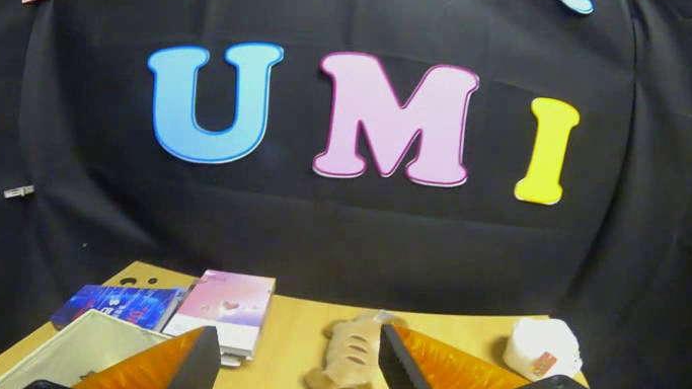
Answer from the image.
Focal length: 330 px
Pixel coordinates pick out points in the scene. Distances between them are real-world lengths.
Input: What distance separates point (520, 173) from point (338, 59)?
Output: 21.2 inches.
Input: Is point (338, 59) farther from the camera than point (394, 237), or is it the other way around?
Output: Point (394, 237).
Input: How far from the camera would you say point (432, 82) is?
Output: 27.5 inches.
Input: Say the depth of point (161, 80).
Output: 27.6 inches.
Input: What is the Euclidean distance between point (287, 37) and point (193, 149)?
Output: 15.2 inches.
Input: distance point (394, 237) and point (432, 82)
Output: 16.9 inches.
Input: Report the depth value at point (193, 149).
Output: 29.7 inches.
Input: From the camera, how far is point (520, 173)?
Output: 29.8 inches.
